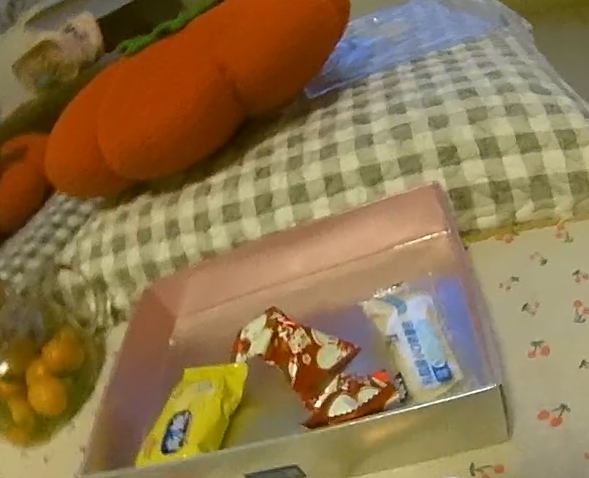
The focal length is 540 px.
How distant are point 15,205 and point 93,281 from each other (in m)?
0.347

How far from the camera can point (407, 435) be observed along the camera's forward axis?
0.799ft

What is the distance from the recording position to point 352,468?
0.261m

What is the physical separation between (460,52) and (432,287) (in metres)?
0.293

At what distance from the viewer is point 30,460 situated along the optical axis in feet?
1.333

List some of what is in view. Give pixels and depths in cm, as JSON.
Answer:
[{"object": "label", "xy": [275, 476], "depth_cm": 26.6}]

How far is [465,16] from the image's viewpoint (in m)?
0.621

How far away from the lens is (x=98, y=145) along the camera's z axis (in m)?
0.480

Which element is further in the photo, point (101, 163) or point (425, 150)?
point (101, 163)

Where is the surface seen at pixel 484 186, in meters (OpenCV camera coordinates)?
(0.138, -0.043, 0.384)

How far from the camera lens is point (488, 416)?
23.4 cm

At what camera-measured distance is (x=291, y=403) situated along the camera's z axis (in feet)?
1.083

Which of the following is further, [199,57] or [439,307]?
[199,57]

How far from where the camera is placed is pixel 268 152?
489 mm

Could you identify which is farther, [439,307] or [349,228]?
[349,228]

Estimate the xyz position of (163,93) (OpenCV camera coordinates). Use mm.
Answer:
(-111, -129, 452)

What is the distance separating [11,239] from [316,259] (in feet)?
1.762

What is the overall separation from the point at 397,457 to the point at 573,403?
0.318 ft
